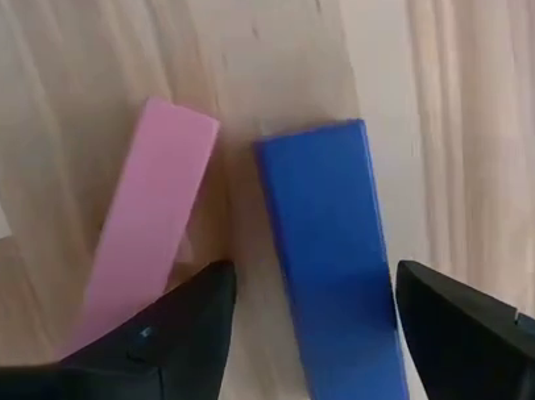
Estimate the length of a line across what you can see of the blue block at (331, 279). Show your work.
Real span ≈ 2.4 cm
Opposite edges: (286, 289), (388, 267)
Apparent span = √((388 − 286)² + (289 − 267)²) = 104 px
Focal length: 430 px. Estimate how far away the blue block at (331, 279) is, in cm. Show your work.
Distance from the camera = focal length × real span / apparent span = 430 × 2.4 / 104 = 9.9 cm
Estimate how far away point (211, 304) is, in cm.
8.3
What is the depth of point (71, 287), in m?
0.10
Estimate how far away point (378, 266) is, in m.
0.10
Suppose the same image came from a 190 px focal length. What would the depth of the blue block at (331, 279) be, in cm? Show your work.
Distance from the camera = focal length × real span / apparent span = 190 × 2.4 / 104 = 4.4 cm
